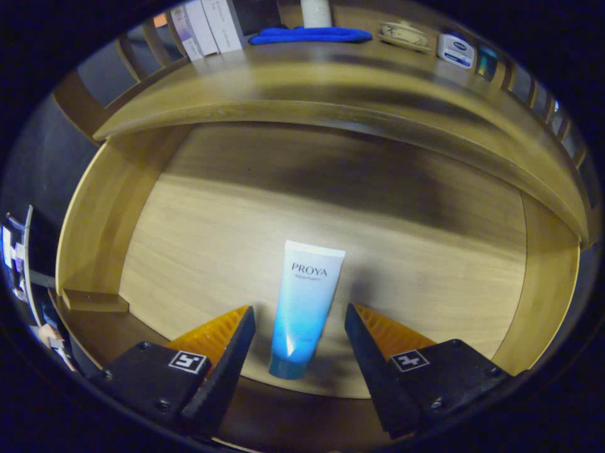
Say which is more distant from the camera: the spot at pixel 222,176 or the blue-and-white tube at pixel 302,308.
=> spot at pixel 222,176
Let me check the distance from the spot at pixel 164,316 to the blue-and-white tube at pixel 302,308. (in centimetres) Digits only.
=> 14.6
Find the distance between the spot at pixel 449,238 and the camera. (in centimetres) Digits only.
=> 15.5
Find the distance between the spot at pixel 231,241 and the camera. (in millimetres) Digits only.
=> 174
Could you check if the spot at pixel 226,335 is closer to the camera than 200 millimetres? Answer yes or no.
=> Yes
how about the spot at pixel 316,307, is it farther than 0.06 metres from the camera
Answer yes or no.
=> Yes
